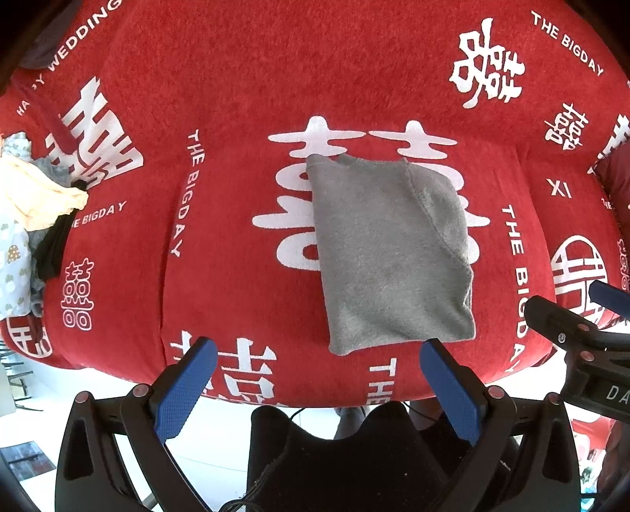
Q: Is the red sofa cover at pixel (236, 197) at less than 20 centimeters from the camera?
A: no
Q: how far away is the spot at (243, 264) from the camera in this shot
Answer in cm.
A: 35.6
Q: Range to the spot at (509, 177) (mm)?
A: 368
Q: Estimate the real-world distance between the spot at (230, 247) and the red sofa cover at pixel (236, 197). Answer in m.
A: 0.092
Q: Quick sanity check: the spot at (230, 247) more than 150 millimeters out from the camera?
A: yes
